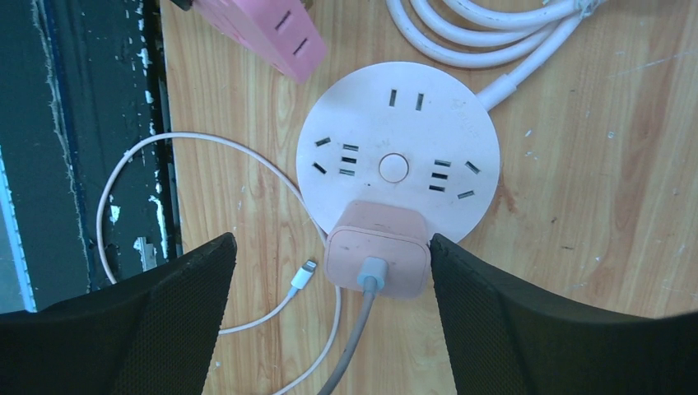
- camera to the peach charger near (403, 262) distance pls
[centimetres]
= 13.9
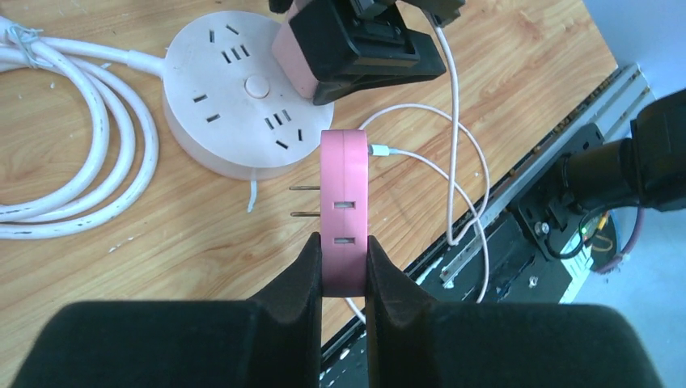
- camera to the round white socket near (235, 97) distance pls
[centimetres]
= 19.9
